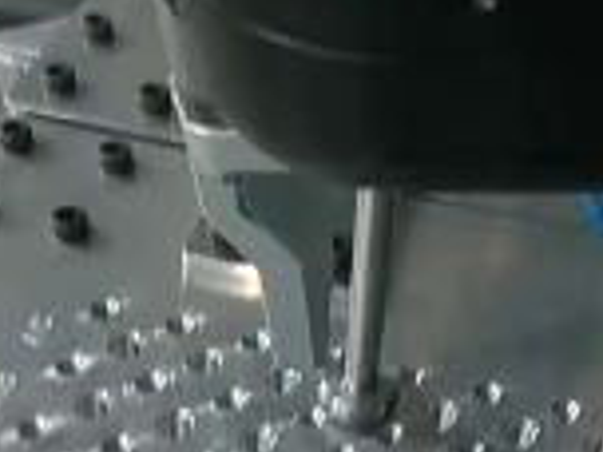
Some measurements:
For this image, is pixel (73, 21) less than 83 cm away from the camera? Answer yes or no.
Yes
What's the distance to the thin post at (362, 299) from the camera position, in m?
Roughly 0.267 m
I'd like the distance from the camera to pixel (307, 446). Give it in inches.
Roughly 11.2 in
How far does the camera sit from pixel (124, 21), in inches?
Roughly 16.3 in
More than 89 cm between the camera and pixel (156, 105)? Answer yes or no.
No
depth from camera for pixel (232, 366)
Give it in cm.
Roughly 30.3 cm
